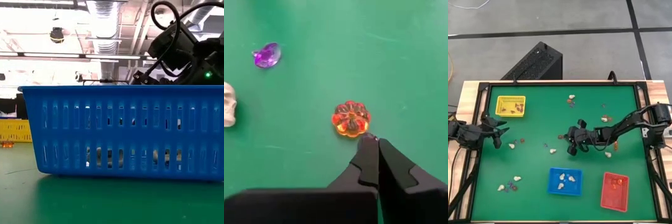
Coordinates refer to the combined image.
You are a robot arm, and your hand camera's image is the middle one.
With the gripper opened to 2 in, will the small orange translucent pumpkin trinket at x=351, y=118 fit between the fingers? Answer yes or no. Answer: Yes.
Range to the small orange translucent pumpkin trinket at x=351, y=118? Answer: Its depth is about 5.2 in.
